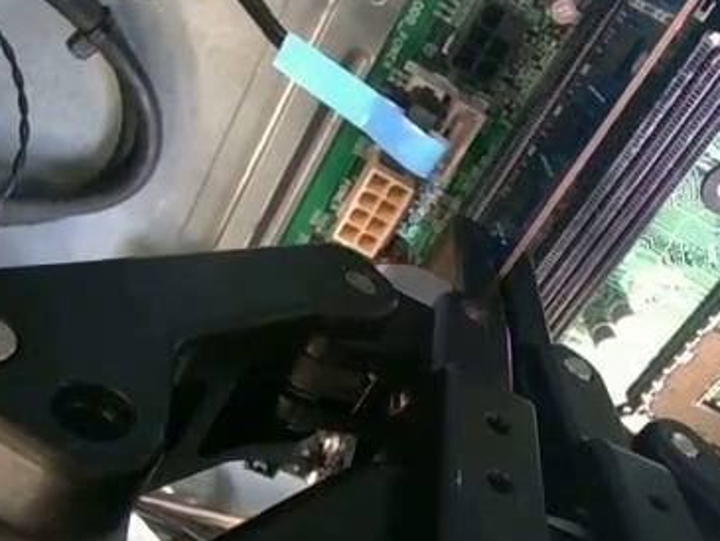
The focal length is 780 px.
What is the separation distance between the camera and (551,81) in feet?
0.494

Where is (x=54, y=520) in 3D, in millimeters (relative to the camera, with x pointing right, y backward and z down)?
(-26, -69, 21)

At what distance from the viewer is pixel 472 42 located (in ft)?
0.491

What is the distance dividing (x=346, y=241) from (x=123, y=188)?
55 millimetres

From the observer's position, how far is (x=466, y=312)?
121mm

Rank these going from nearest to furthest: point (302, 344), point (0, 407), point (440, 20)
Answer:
point (0, 407) < point (302, 344) < point (440, 20)

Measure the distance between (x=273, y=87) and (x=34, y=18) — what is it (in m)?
0.051

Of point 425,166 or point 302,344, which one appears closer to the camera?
point 302,344

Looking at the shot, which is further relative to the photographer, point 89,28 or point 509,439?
point 89,28

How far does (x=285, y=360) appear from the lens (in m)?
0.103

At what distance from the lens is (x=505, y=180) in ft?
0.532

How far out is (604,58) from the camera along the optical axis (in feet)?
0.483

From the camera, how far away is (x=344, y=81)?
0.143m

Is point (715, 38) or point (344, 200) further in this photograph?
point (344, 200)

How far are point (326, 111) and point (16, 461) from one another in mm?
119

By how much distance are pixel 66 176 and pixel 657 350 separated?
0.147 meters

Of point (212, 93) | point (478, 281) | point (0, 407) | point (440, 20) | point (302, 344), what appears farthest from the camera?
point (212, 93)

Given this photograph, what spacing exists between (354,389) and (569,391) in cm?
3.2

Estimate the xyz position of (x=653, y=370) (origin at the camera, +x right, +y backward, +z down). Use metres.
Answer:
(0.073, -0.187, 0.025)

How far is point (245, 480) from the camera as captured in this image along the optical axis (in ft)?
0.746

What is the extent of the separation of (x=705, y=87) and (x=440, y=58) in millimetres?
53

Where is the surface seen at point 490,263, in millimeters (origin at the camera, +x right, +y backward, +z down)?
(24, -139, -1)

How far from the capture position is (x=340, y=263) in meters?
0.116
